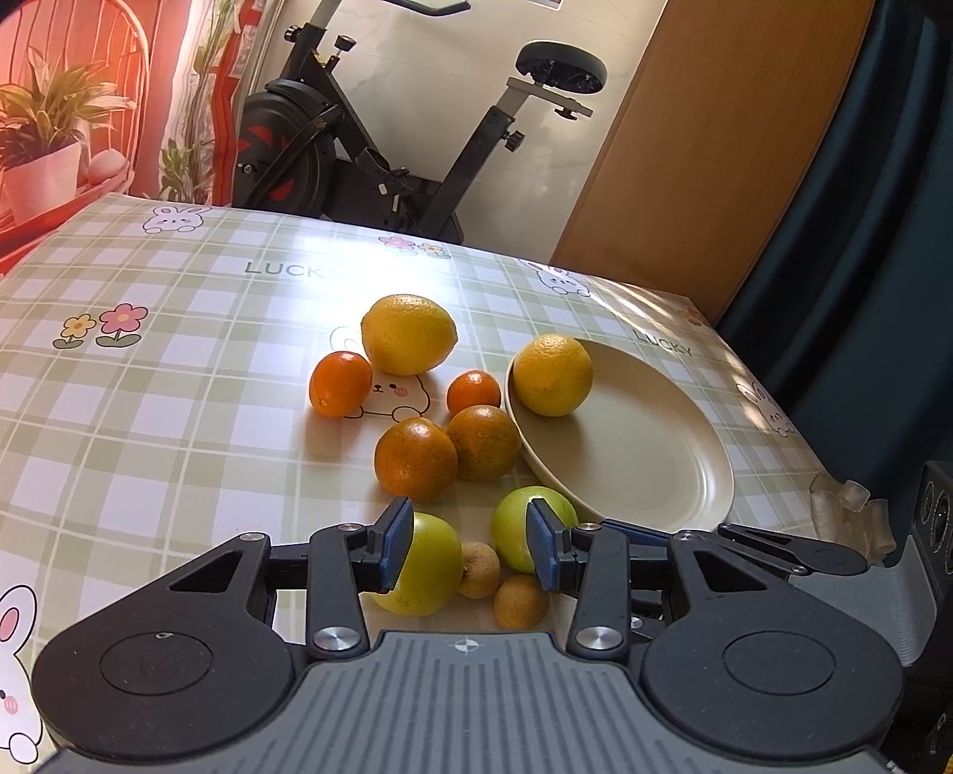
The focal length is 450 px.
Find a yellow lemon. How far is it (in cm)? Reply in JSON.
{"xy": [408, 334], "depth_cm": 27.1}
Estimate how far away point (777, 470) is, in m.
0.371
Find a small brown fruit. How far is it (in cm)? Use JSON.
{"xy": [481, 562], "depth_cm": 19.4}
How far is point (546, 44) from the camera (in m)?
0.635
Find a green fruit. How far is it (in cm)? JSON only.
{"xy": [432, 571], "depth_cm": 17.1}
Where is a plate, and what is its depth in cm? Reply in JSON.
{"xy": [637, 455], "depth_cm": 31.3}
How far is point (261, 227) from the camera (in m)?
0.404
